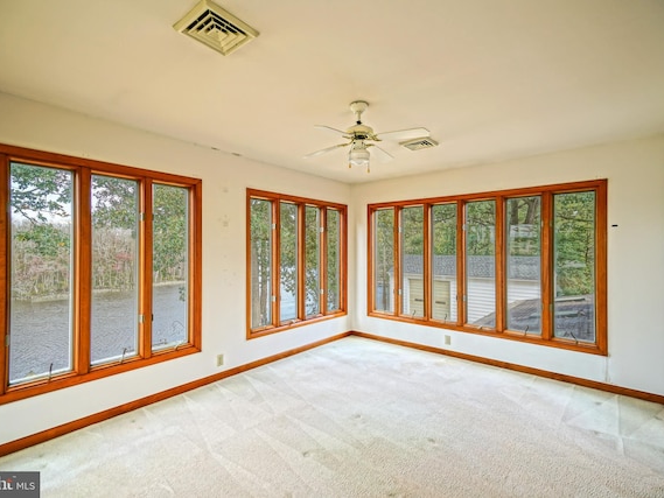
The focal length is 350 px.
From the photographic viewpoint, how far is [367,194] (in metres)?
5.69

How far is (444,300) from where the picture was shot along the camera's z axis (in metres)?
4.98

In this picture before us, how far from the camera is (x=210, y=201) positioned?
3835mm

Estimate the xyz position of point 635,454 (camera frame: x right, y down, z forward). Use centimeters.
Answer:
(219, 148, 251)

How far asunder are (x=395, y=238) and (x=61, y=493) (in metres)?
4.57

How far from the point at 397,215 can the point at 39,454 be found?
4714mm

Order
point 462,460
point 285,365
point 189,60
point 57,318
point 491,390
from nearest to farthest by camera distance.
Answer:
point 189,60
point 462,460
point 57,318
point 491,390
point 285,365

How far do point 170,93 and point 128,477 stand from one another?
2597mm

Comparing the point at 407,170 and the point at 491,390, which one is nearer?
the point at 491,390

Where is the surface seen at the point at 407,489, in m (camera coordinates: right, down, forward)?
(0.47, 1.48, 2.15)

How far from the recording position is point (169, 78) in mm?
2278

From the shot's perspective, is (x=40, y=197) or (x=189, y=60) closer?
(x=189, y=60)

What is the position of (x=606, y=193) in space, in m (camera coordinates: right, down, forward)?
(2.87, -0.58, 3.65)

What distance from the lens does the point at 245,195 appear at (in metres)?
4.21

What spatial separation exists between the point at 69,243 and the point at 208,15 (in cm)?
233

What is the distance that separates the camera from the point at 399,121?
2.97 meters

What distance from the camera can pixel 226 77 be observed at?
2.25 meters

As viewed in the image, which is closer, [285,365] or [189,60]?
[189,60]

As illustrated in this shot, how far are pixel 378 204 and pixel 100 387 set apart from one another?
13.8 feet

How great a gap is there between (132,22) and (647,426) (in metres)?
4.59

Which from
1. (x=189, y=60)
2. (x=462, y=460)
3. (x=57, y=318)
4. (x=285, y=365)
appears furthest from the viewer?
(x=285, y=365)

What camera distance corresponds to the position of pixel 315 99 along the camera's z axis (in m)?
2.55

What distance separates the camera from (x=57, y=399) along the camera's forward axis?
108 inches
